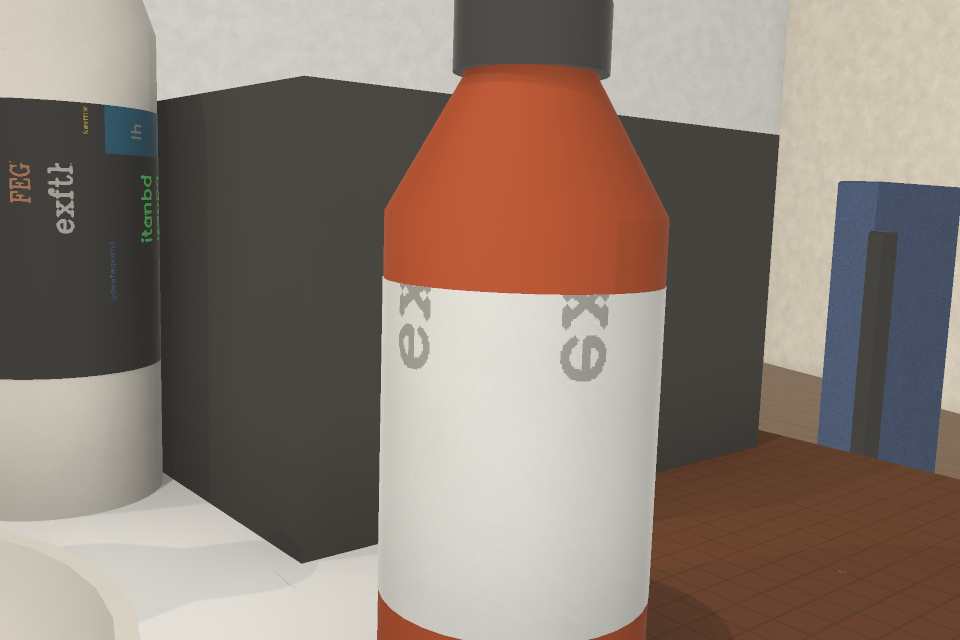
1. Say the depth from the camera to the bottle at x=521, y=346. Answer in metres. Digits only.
0.152
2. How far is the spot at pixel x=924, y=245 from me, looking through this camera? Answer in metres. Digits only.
2.240
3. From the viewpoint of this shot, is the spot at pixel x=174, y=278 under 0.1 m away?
no
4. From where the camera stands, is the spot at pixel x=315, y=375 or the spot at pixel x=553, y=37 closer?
spot at pixel x=553, y=37
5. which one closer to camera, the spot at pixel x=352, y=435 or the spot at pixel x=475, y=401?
spot at pixel x=475, y=401
